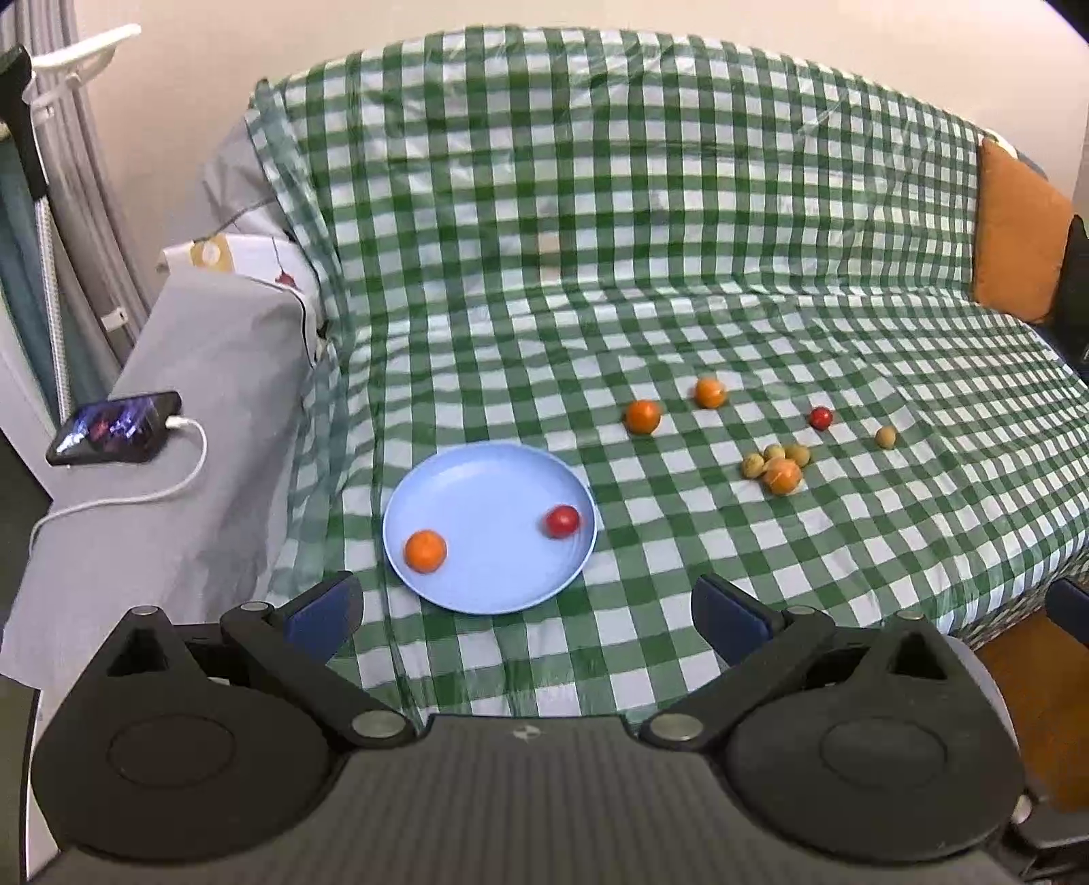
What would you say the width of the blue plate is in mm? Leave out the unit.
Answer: 196
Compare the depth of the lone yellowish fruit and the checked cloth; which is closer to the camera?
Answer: lone yellowish fruit
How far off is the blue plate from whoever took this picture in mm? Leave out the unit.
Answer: 425
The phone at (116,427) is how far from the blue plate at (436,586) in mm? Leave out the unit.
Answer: 325
